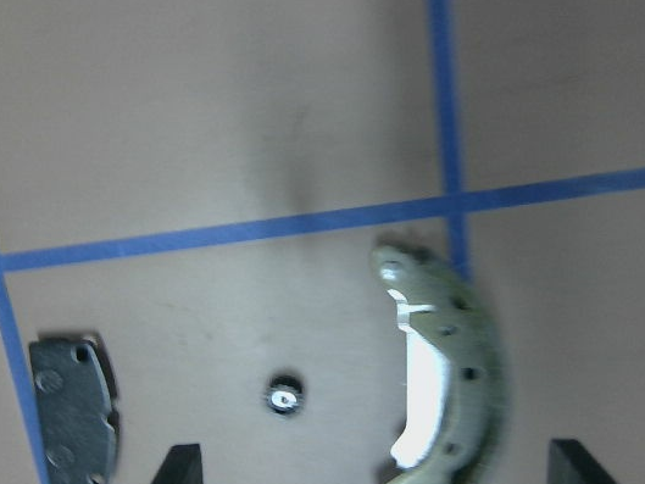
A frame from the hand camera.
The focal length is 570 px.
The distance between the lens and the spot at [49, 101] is 276 mm.
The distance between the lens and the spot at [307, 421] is 305 mm.
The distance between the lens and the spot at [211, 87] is 271 mm.
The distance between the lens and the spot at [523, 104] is 264 mm.
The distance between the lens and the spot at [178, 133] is 276 mm.
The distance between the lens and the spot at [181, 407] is 308 mm.
